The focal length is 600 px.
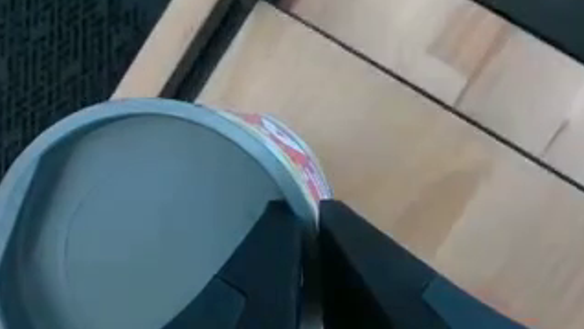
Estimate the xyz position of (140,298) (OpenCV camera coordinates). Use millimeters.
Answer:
(-31, 27, 121)

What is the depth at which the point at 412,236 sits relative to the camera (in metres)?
0.23

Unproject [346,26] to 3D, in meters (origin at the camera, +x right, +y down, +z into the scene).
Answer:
(0.024, -0.062, 0.268)

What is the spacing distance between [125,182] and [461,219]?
143 mm

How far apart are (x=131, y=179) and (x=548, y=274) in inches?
6.47

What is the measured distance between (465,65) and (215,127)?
0.19m

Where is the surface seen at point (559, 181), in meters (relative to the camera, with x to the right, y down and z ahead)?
(0.095, 0.006, 0.220)

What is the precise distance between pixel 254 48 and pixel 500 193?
0.11 m

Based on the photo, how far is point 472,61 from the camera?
26.4 centimetres

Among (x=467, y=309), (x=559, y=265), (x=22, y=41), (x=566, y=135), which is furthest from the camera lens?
(x=22, y=41)

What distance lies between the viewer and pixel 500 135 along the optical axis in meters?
0.26

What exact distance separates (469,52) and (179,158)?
18.5 centimetres

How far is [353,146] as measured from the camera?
0.747 ft

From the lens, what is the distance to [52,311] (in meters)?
0.12

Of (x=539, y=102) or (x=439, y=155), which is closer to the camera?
(x=439, y=155)

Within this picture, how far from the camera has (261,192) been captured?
116 millimetres

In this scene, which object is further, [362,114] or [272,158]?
[362,114]

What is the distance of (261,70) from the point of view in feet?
0.76

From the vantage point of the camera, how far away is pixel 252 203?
0.12m

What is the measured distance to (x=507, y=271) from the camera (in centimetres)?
22.2

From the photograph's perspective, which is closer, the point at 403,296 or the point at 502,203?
the point at 403,296

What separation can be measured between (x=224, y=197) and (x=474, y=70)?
0.18m

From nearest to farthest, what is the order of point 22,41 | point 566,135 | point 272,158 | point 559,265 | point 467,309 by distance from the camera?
point 467,309 < point 272,158 < point 559,265 < point 566,135 < point 22,41
